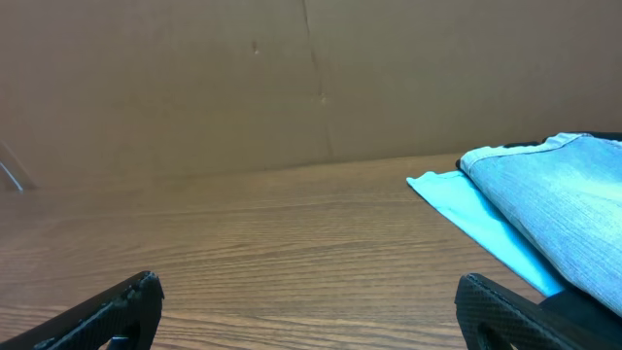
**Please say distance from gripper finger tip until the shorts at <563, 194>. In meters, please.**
I'd put it at 0.343 m.

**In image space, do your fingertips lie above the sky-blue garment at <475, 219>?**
No.

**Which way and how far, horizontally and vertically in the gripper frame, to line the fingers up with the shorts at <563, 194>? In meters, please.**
The sideways and vertical offset from the gripper's axis to the shorts at <563, 194> is 0.259 m right and 0.081 m down.

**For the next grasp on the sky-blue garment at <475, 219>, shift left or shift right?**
My answer: right.

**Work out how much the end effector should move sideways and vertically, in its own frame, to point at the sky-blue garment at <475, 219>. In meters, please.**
It's 0.210 m right and 0.146 m down in the gripper's frame.

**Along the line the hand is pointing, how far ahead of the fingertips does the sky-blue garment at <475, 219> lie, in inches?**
Around 10.5 in forward.

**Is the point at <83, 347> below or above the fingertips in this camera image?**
The point at <83, 347> appears below the fingertips in the camera image.

